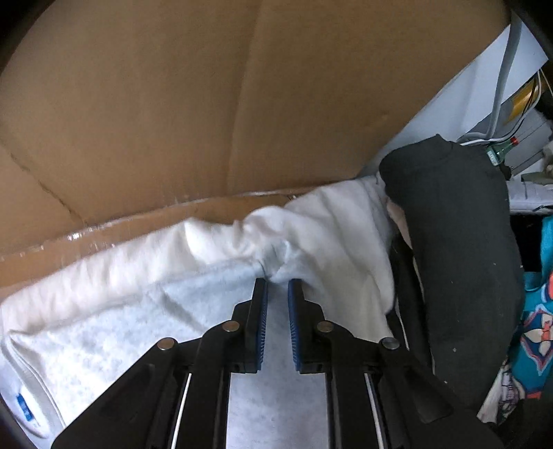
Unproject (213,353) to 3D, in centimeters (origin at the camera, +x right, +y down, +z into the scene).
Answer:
(-2.0, 4.1, 6.3)

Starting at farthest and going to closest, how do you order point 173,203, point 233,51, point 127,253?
point 173,203 → point 127,253 → point 233,51

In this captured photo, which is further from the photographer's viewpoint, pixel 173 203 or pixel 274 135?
pixel 173 203

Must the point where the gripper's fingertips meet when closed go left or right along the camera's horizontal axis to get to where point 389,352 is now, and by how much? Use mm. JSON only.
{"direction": "right", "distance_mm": 42}

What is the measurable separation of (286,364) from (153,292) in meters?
0.09

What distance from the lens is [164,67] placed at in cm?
6.5

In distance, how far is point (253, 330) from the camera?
0.260 feet

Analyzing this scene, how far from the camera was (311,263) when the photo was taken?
127 millimetres

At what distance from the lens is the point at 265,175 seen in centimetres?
15.3

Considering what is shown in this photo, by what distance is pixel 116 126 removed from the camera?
0.266ft

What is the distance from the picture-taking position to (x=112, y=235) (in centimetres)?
12.3

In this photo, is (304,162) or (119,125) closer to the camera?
(119,125)

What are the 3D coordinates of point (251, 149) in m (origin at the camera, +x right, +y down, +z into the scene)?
(-0.014, -0.053, 0.130)

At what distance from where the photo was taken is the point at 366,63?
0.08 meters

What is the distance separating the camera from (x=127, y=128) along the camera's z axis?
86 mm

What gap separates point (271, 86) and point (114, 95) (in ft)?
0.27

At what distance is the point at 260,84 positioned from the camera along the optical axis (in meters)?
0.09

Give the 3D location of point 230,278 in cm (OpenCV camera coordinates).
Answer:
(-2.4, 2.6, 11.8)

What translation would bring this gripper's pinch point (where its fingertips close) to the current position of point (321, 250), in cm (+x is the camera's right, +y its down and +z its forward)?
(3.2, -2.3, 0.8)

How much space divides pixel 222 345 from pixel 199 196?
0.11 metres

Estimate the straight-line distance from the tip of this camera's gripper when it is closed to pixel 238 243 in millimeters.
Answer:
35

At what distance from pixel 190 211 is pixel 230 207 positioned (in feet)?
0.10

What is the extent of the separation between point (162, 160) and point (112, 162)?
0.03m

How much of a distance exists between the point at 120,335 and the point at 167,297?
0.04 m

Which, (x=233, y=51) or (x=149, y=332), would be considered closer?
(x=233, y=51)

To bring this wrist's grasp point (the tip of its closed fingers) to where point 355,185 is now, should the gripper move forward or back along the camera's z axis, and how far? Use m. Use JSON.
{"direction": "forward", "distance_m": 0.043}

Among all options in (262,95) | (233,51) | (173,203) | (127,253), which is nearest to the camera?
(233,51)
